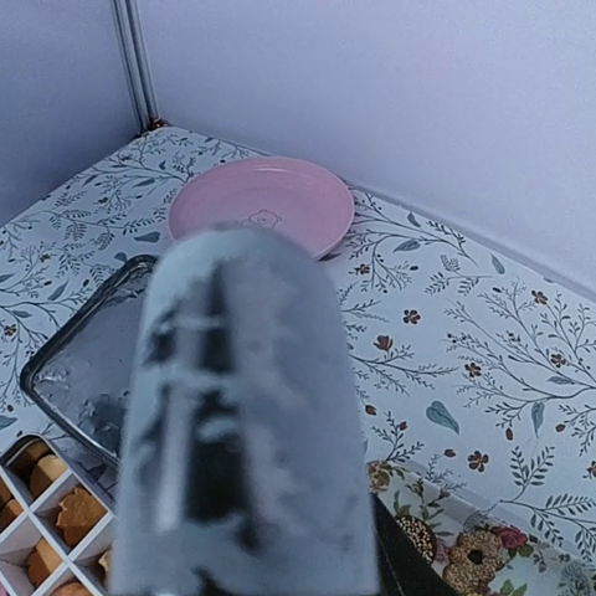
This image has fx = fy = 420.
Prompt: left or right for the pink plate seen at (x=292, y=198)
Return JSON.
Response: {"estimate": "right"}

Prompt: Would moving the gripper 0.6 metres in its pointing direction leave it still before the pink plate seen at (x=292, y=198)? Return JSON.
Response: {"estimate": false}

